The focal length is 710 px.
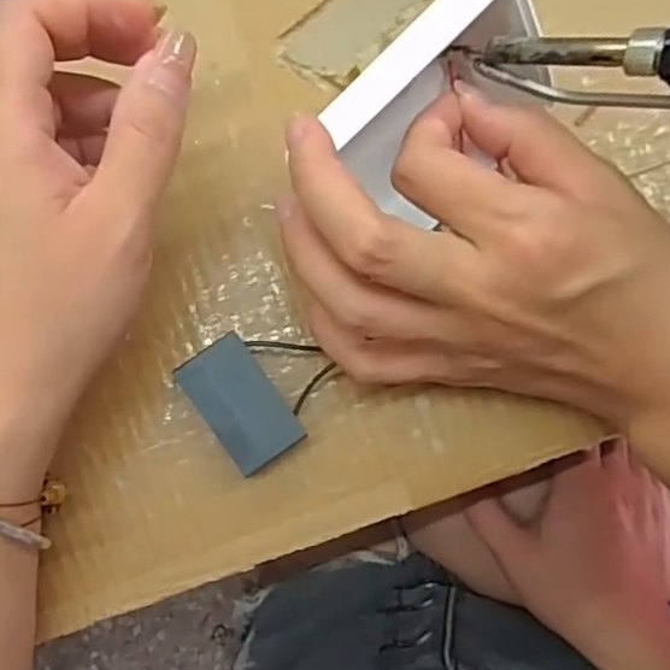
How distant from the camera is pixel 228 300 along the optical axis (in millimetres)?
275

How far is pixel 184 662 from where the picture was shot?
0.996 meters

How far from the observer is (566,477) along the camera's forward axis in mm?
369

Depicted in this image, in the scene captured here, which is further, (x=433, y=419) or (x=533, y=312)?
(x=433, y=419)

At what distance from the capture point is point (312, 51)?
0.290 m

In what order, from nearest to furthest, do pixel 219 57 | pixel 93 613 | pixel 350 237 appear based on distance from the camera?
pixel 350 237
pixel 93 613
pixel 219 57

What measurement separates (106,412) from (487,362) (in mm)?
142

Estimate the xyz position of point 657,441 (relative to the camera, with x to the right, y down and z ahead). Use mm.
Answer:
(104, 36, 247)

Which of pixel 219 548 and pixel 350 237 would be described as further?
pixel 219 548

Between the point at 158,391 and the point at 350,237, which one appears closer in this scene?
the point at 350,237

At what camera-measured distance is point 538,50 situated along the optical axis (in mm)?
243

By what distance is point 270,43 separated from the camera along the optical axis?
0.288 meters

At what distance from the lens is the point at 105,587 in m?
0.259

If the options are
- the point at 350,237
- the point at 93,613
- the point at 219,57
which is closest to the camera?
the point at 350,237

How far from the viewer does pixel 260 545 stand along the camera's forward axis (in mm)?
264

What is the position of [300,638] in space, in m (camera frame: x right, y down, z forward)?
(-0.022, 0.191, 0.429)

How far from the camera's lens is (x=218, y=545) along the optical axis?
26.2cm

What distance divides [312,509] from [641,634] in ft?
0.661

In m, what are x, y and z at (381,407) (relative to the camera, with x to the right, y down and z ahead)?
(0.017, 0.029, 0.274)

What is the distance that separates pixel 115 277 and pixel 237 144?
10.8cm

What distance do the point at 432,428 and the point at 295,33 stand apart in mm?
162

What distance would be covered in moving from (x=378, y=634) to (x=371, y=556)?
0.067 m

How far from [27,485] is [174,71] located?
0.134 m
